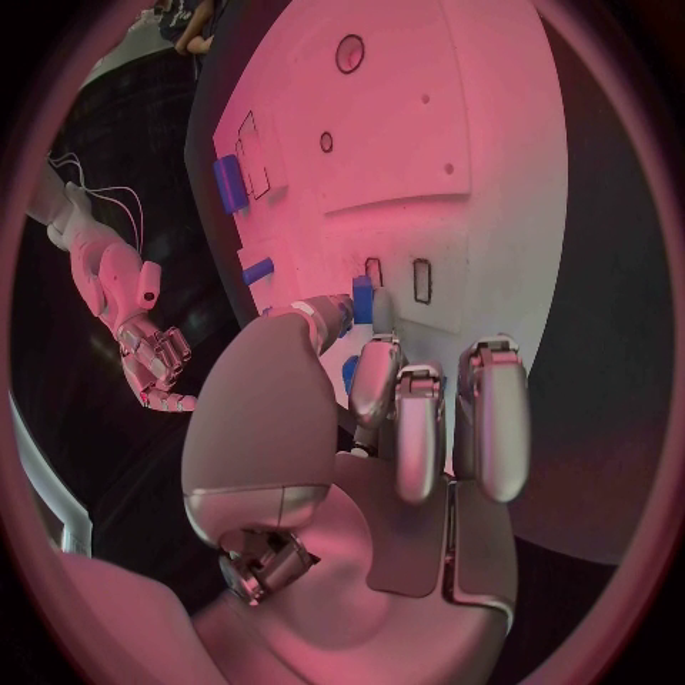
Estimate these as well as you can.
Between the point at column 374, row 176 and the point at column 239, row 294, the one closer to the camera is the point at column 374, row 176.
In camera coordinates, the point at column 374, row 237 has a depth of 12.4 cm.
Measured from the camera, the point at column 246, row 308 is 45.6 cm away.
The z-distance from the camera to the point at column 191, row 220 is 70.9 cm.
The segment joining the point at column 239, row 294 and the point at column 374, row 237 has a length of 43.6 cm.
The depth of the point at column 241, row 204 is 20.1 cm.
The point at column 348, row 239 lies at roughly 13.9 cm from the camera.
